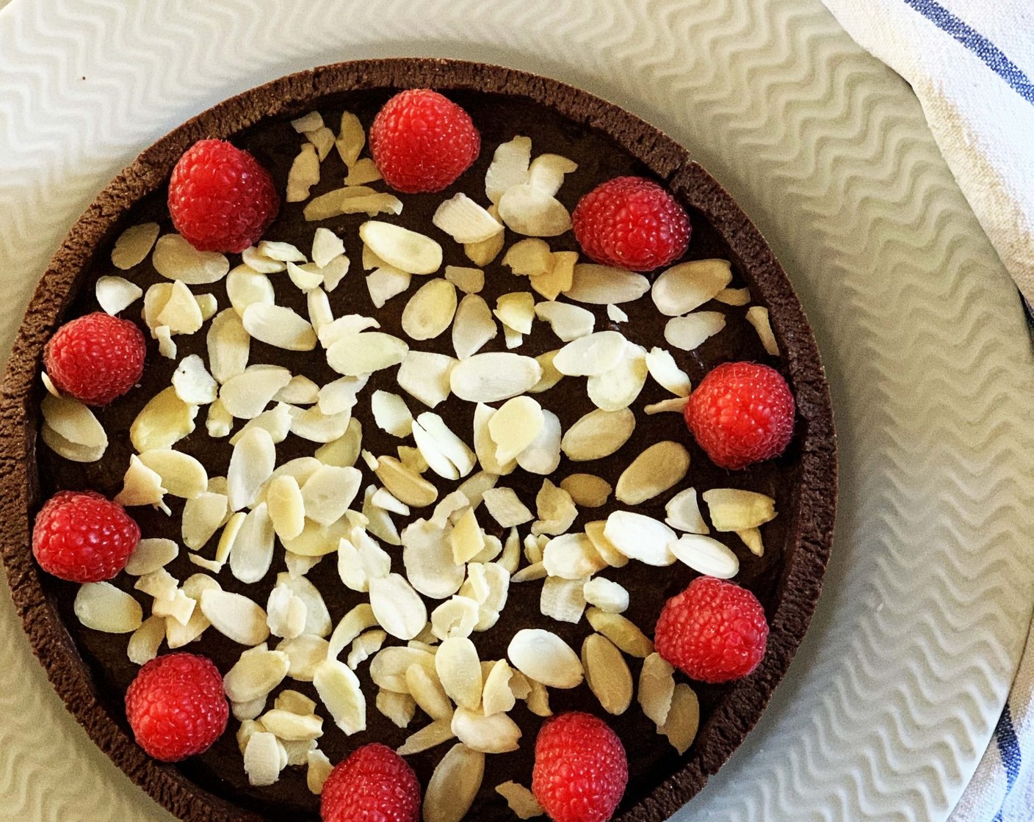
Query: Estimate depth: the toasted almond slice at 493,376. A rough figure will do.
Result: 31 centimeters
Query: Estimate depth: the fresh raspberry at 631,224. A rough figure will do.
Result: 30 centimeters
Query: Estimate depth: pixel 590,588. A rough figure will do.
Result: 30 centimeters
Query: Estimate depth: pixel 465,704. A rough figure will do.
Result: 31 centimeters
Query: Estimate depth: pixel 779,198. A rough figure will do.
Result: 33 centimeters
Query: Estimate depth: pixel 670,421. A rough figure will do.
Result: 31 centimeters
